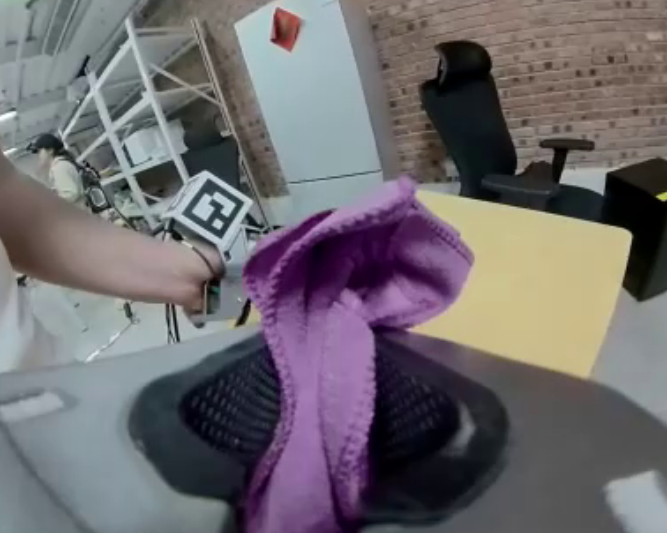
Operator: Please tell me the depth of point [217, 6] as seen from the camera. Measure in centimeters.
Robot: 122.1 cm
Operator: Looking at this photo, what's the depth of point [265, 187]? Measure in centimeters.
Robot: 214.3 cm
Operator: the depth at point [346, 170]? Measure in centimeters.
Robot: 111.4 cm
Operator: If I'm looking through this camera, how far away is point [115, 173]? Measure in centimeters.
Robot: 221.6 cm
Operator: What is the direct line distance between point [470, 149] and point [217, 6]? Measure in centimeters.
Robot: 198.5 cm
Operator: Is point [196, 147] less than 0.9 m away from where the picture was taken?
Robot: no
